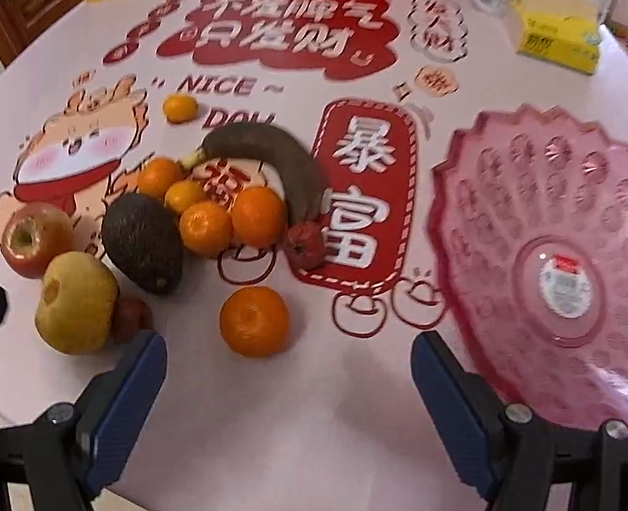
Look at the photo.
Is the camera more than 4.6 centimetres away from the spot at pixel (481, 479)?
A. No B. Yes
B
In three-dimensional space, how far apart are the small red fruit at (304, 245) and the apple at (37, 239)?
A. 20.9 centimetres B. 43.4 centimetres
A
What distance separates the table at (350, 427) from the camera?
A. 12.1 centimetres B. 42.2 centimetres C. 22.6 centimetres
C
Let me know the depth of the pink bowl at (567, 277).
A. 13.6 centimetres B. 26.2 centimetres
B
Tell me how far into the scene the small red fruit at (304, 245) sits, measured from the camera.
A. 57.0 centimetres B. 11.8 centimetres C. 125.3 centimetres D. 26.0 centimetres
D
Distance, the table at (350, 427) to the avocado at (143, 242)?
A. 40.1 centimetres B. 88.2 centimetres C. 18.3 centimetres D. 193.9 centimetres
C
